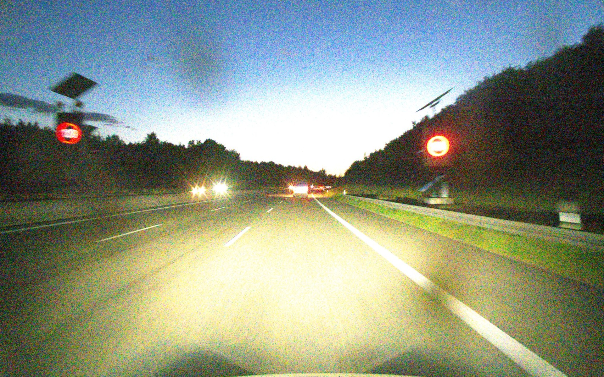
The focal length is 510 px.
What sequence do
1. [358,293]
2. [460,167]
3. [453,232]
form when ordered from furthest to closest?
1. [460,167]
2. [453,232]
3. [358,293]

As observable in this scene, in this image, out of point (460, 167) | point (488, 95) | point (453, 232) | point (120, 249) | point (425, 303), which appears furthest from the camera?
point (488, 95)

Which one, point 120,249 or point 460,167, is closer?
point 120,249

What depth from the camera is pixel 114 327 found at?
5456 millimetres

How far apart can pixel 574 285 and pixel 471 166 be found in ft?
82.8

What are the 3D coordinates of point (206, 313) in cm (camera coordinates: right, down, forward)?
(-122, 147, 615)

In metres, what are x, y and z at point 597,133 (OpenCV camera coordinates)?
(12.31, -2.11, 21.52)

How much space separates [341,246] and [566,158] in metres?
14.4

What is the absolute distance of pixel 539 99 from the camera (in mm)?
36933

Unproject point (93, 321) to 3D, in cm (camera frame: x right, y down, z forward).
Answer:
(-240, 146, 571)

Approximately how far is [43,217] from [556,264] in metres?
18.7

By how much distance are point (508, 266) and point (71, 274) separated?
8.19 m

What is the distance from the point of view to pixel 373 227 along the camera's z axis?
1964 cm

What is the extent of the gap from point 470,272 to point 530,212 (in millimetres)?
11312

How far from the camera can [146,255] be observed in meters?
11.1

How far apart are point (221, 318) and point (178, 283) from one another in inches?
89.0

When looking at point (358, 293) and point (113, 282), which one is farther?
point (113, 282)

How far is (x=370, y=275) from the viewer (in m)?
8.90

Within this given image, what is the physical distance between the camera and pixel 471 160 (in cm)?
3761

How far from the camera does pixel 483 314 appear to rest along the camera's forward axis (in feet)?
20.5

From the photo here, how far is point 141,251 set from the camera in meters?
11.8

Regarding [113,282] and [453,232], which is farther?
[453,232]

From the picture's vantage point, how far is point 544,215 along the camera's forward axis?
17.6 metres
